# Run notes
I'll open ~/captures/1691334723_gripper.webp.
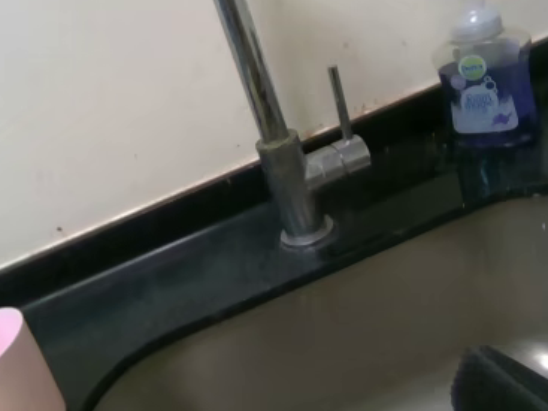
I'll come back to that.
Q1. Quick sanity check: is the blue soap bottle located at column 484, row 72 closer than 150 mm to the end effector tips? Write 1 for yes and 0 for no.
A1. 0

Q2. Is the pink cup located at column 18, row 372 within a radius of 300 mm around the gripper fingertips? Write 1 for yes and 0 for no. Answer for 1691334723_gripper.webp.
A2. 1

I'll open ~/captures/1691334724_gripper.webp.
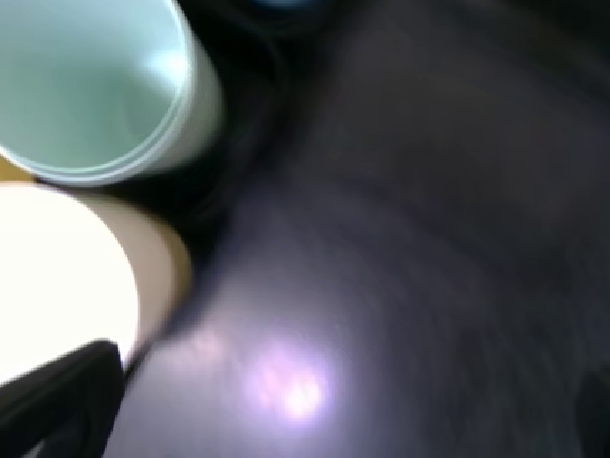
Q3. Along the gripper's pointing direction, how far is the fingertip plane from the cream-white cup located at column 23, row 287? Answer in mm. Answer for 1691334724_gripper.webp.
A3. 36

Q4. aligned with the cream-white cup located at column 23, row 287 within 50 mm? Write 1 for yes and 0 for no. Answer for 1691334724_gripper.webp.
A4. 0

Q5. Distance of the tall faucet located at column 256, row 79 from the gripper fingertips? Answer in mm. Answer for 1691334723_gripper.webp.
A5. 264

